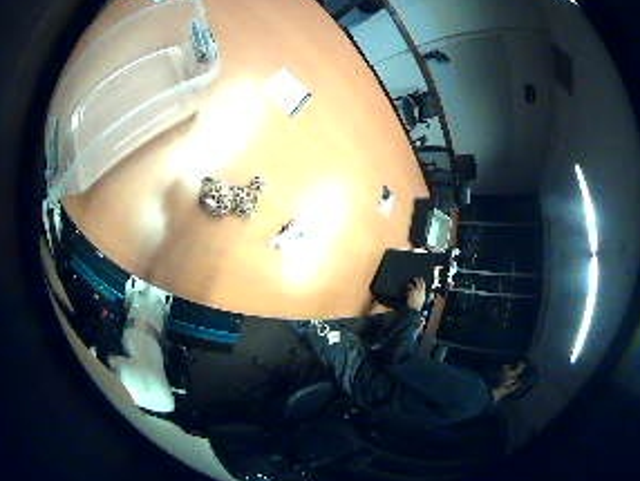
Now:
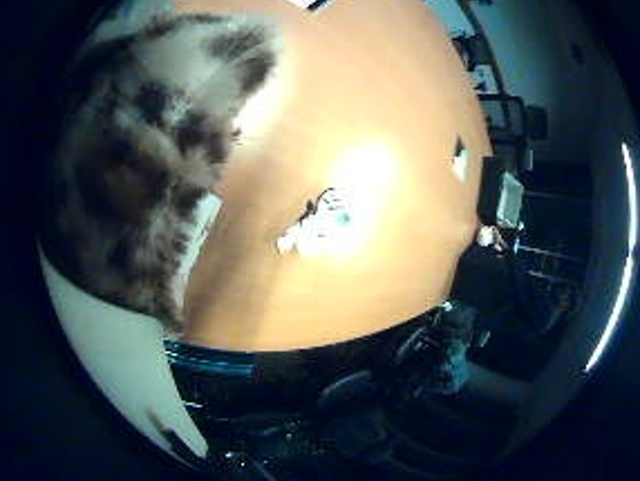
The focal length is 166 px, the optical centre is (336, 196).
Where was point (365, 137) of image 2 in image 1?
[314, 194]
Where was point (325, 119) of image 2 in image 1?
[294, 186]
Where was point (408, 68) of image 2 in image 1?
[347, 147]
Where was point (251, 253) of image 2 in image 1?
[254, 248]
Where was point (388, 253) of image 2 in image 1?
[327, 260]
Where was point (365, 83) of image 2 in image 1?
[317, 164]
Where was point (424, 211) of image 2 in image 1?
[352, 236]
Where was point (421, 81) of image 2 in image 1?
[356, 154]
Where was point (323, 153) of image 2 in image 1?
[291, 202]
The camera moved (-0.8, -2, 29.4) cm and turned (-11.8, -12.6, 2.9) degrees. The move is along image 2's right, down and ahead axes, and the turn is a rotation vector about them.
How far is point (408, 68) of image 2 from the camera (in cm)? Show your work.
Match in image 1: (347, 147)
Lens distortion: too large to triangulate
Depth by eye ~ 36.3 cm
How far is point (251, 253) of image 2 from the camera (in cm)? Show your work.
Match in image 1: (254, 248)
Lens distortion: too large to triangulate
Depth by eye ~ 21.5 cm
